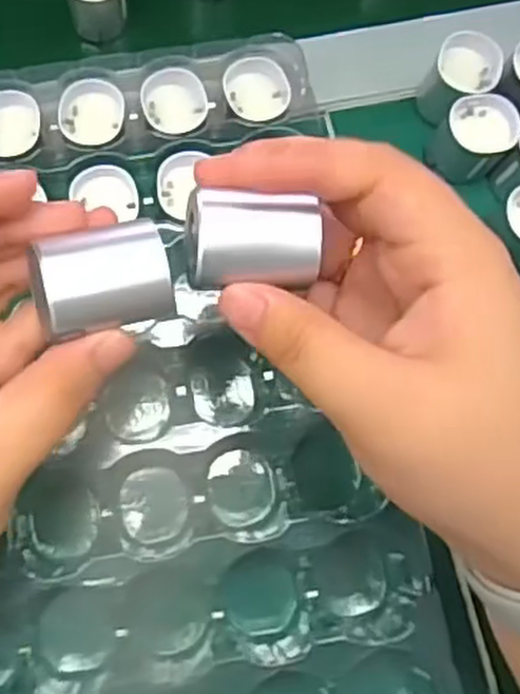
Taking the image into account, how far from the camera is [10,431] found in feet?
0.70

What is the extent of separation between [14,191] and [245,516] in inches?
6.86

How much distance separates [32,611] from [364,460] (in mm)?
168

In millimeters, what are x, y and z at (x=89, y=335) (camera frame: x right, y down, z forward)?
(-49, -3, 227)

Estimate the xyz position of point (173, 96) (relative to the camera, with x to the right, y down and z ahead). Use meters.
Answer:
(-0.037, -0.109, 0.338)

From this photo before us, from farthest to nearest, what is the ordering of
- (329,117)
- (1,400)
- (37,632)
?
1. (329,117)
2. (37,632)
3. (1,400)

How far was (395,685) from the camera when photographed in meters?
0.33

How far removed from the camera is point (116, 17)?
373 millimetres

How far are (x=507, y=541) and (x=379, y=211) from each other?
0.10 metres

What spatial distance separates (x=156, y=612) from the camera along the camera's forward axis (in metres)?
0.34

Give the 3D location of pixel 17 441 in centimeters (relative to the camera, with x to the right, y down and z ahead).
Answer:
(-6.5, 2.5, 21.6)

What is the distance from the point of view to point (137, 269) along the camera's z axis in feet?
0.74

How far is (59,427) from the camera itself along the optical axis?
0.732 ft

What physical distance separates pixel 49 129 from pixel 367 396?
0.617ft

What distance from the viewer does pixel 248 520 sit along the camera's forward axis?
332 mm

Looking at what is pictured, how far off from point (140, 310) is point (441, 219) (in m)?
0.09

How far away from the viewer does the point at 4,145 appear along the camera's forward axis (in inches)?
12.85

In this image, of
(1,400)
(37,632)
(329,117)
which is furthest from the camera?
(329,117)

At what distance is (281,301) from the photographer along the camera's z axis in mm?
229

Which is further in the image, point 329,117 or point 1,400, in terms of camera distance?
point 329,117

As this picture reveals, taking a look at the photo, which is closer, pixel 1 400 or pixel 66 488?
pixel 1 400

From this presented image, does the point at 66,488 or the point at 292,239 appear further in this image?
the point at 66,488
